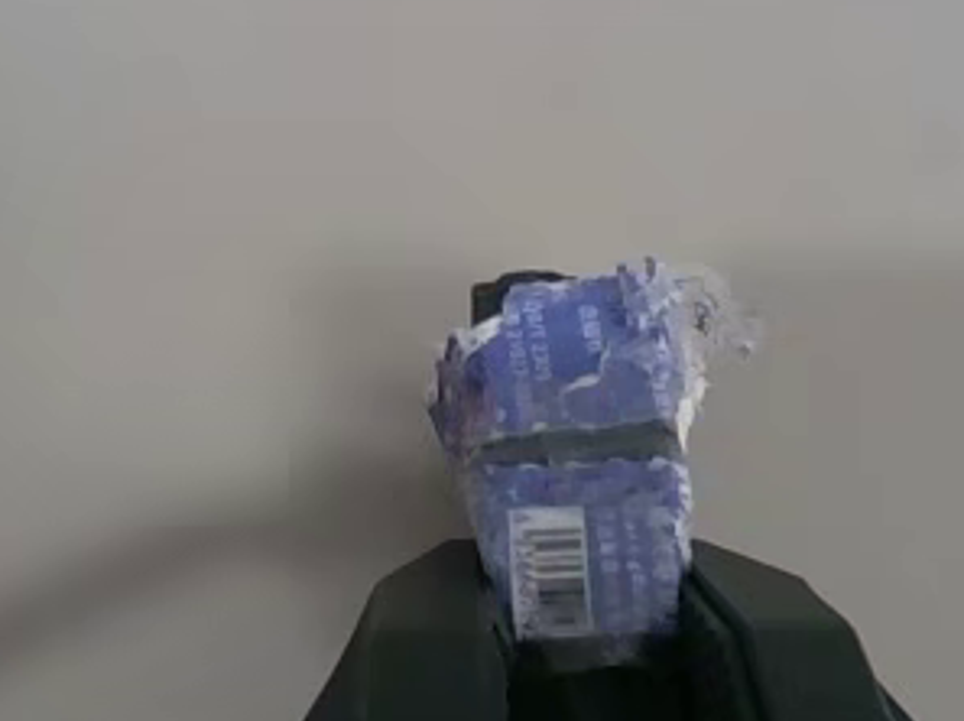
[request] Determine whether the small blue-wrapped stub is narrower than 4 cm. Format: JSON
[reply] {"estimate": true}
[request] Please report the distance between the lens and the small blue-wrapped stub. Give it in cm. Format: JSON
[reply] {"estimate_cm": 9.0}
